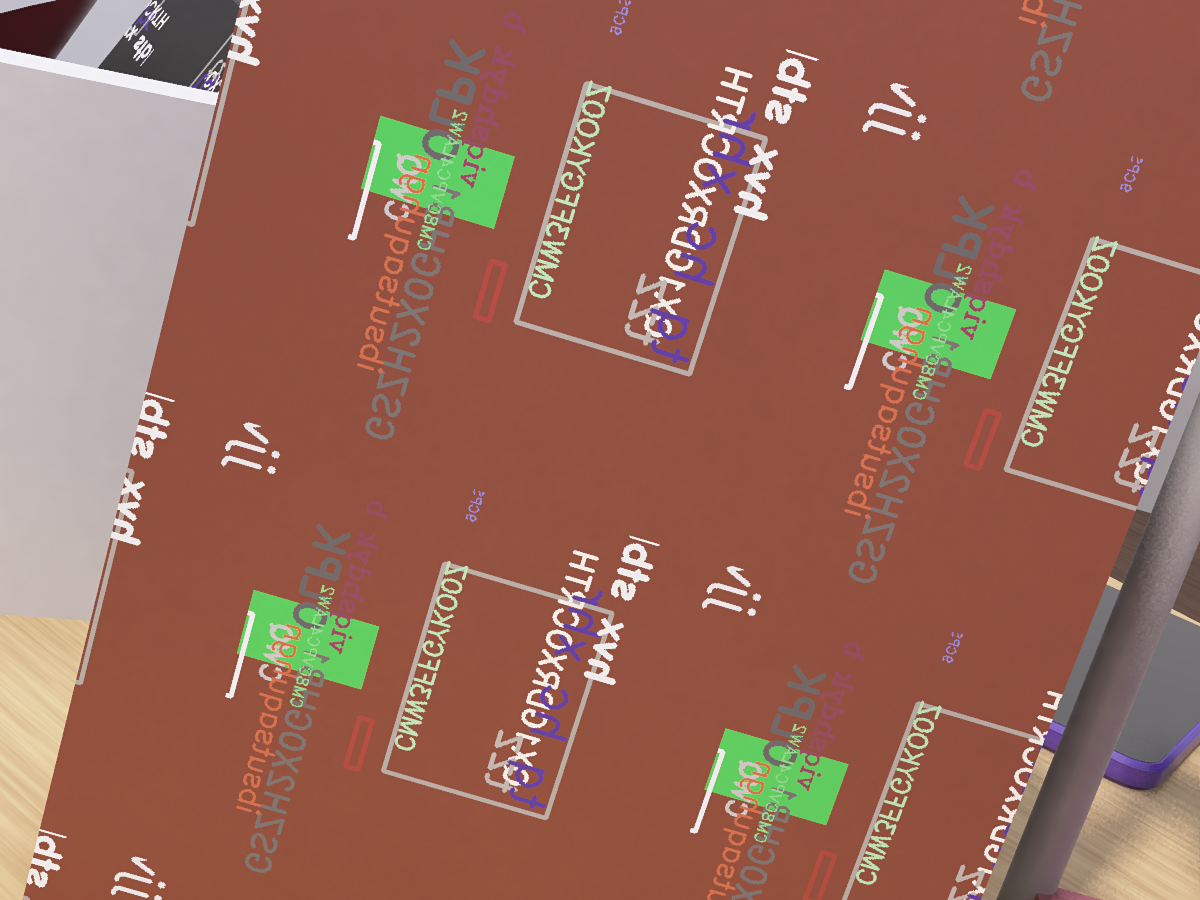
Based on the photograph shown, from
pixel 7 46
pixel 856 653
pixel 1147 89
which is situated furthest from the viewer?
pixel 7 46

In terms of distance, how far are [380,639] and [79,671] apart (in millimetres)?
50

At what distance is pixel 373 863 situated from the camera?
0.351 metres

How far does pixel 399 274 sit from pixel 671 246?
0.042m

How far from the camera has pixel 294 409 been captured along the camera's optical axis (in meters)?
0.329

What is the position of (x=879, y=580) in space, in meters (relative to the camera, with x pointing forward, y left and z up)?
(0.333, -0.044, -0.021)

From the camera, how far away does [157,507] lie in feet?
1.097

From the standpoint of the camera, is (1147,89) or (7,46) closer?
(1147,89)

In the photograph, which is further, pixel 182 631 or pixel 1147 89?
pixel 182 631

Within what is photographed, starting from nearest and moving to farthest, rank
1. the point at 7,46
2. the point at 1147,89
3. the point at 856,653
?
the point at 1147,89
the point at 856,653
the point at 7,46

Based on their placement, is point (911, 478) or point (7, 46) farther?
point (7, 46)

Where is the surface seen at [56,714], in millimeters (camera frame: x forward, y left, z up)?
(427, 110, -54)

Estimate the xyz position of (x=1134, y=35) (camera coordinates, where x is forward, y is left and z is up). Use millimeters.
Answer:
(307, -78, 60)

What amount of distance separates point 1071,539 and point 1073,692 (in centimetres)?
27.5

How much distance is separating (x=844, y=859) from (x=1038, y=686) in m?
0.043

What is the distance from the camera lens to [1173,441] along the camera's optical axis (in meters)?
3.495

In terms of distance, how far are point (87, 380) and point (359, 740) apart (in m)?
0.139

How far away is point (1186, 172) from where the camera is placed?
312mm

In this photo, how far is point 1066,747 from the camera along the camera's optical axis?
1.435ft

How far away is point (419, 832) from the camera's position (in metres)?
0.349

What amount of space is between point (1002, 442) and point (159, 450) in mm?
132

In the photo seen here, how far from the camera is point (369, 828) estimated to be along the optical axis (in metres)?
0.349

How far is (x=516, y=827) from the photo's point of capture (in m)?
0.348
